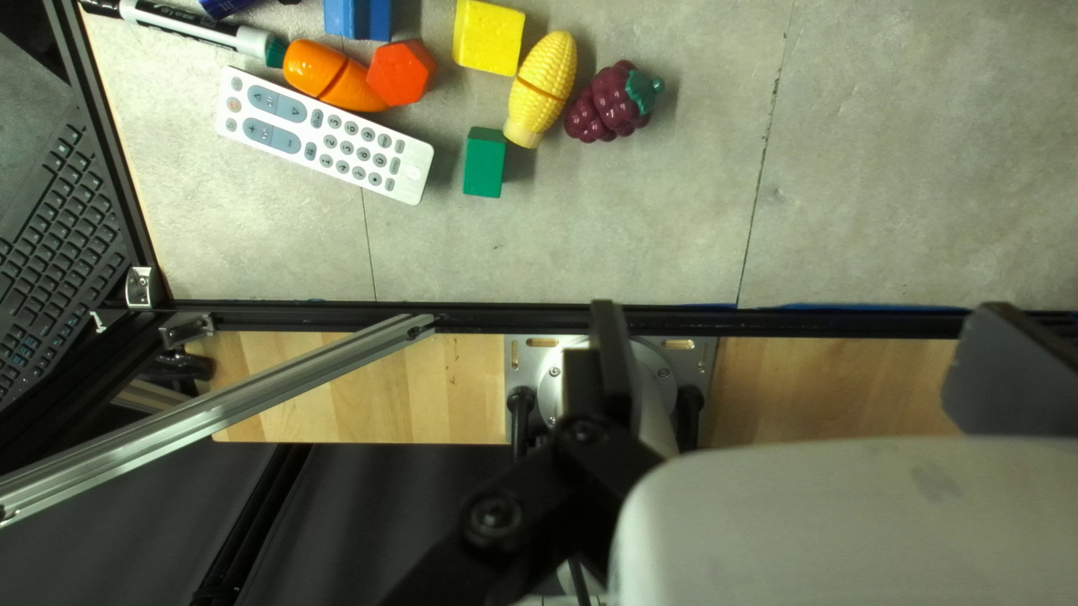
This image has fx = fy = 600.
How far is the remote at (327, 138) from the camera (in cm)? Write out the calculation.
Physical size ≈ 14.8 cm
Endpoints: (220, 98), (427, 175)
Size in pixels = √((427 − 220)² + (175 − 98)²) = 221 px
Distance = focal length × physical size ÷ size in pixels = 600 × 14.8 ÷ 221 = 40.2 cm
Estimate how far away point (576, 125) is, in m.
0.41
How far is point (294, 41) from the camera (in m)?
0.39
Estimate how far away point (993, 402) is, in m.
0.14
